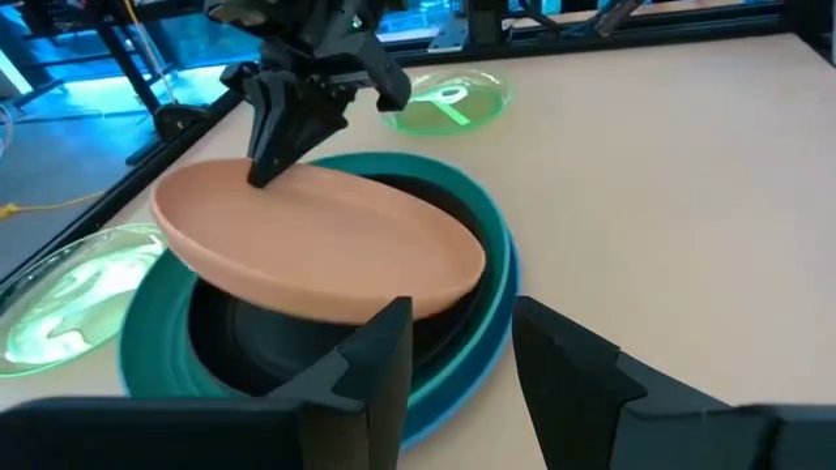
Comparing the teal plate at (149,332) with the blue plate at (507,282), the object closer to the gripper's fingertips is the blue plate.
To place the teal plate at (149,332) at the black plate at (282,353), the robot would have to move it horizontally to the right in the image.
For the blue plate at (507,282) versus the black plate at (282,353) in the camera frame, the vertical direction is up.
